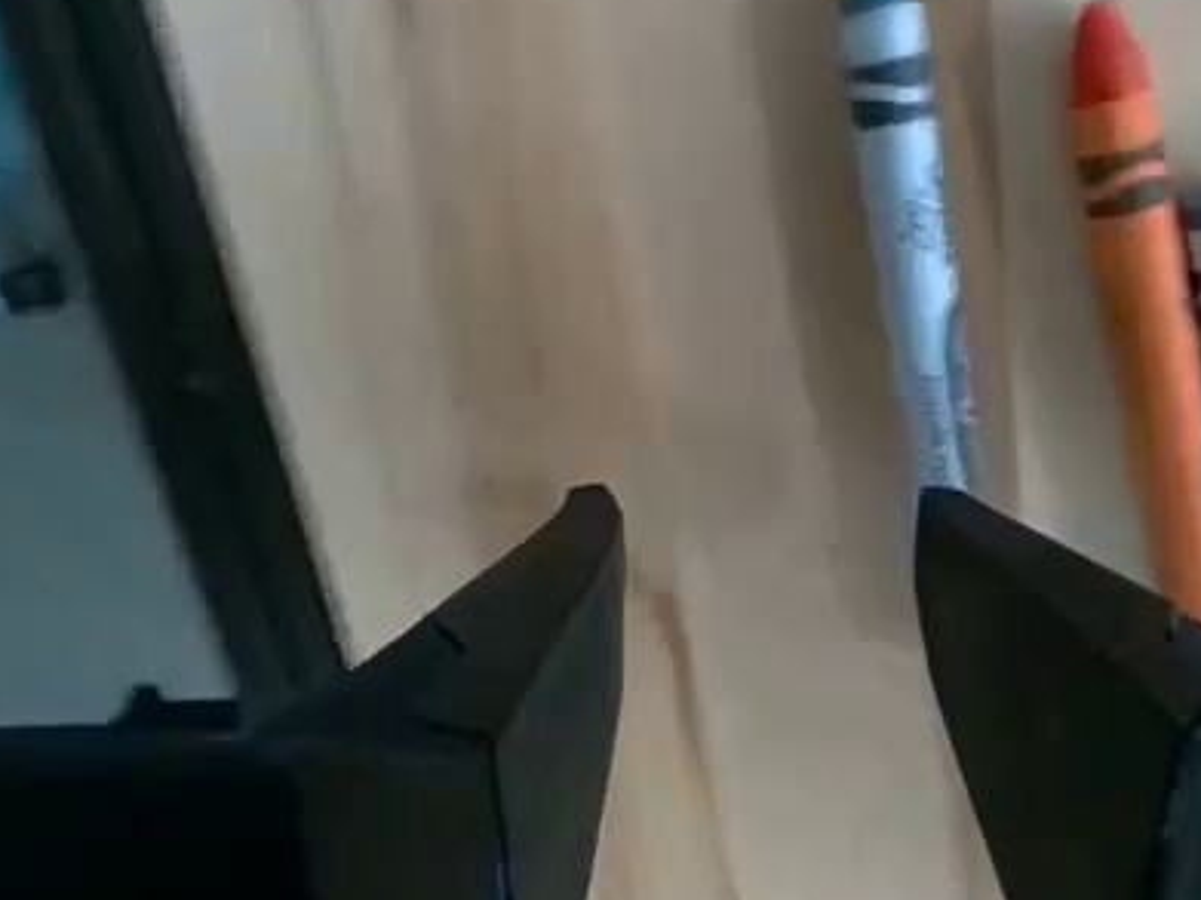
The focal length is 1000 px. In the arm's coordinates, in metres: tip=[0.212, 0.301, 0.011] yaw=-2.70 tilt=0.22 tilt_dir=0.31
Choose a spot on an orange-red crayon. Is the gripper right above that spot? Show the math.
Orange-red crayon: pixel (1113, 112)
Going straight down, the gripper lands at: (804, 473)
Offset right in the picture ≈ 0.030 m
Offset up in the picture ≈ 0.044 m
Picture right, in the arm's axes = (cos(yaw), sin(yaw)) = (cos(-2.70), sin(-2.70)) = (-0.904, -0.427)
Picture up, in the arm's axes = (-sin(yaw), cos(yaw)) = (0.427, -0.904)
Move = offset right · picture right + offset up · picture up = 0.030 · (-0.904, -0.427) + 0.044 · (0.427, -0.904) = (-0.008, -0.053) m
New position = tip + move = (0.212, 0.301) + (-0.008, -0.053) = (0.204, 0.248) m
Distance to move = √((-0.008)² + (-0.053)²) = 0.054 m
Lined up (within 0.02 m)? 0.054 ≥ 0.02, so no
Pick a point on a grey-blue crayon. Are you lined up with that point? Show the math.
Grey-blue crayon: pixel (889, 41)
Going straight down, the gripper lands at: (804, 473)
Offset right in the picture ≈ 0.007 m
Offset up in the picture ≈ 0.051 m
Picture right, in the arm's axes = (cos(yaw), sin(yaw)) = (cos(-2.70), sin(-2.70)) = (-0.904, -0.427)
Picture up, in the arm's axes = (-sin(yaw), cos(yaw)) = (0.427, -0.904)
Move = offset right · picture right + offset up · picture up = 0.007 · (-0.904, -0.427) + 0.051 · (0.427, -0.904) = (0.015, -0.049) m
New position = tip + move = (0.212, 0.301) + (0.015, -0.049) = (0.227, 0.252) m
Distance to move = √(0.015² + (-0.049)²) = 0.051 m
Lined up (within 0.02 m)? 0.051 ≥ 0.02, so no
